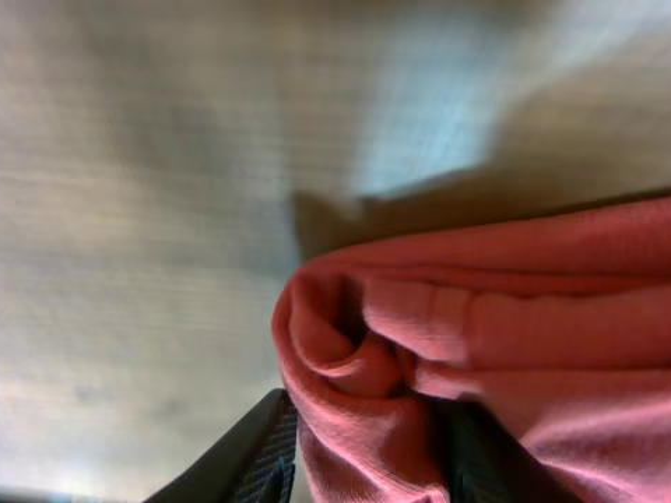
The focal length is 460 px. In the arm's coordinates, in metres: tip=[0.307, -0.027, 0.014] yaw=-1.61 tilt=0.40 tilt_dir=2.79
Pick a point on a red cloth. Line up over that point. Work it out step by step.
Red cloth: pixel (617, 320)
Spot straight below the gripper: (370, 413)
Error right in the picture ≈ 0.041 m
Error up in the picture ≈ 0.029 m
Picture right, in the arm's axes = (cos(yaw), sin(yaw)) = (cos(-1.61), sin(-1.61)) = (-0.039, -0.999)
Picture up, in the arm's axes = (-sin(yaw), cos(yaw)) = (0.999, -0.039)
Move = error right * picture right + error up * picture up = 0.041 * (-0.039, -0.999) + 0.029 * (0.999, -0.039) = (0.027, -0.042) m
New position = tip + move = (0.307, -0.027) + (0.027, -0.042) = (0.334, -0.069) m
Distance to move = sqrt(0.027^2 + (-0.042)^2) = 0.050 m
Already lined up (within 0.02 m)? 0.050 >= 0.02, so no
